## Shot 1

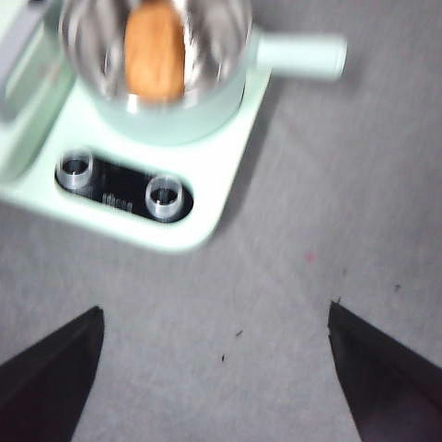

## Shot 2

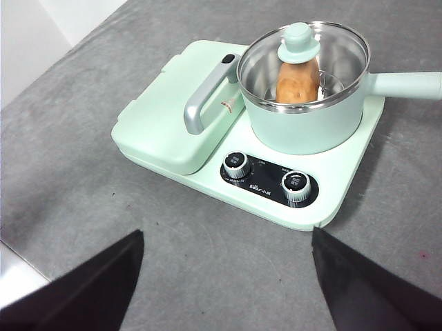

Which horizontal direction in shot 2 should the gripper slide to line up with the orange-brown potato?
right
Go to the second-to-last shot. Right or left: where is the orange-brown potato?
left
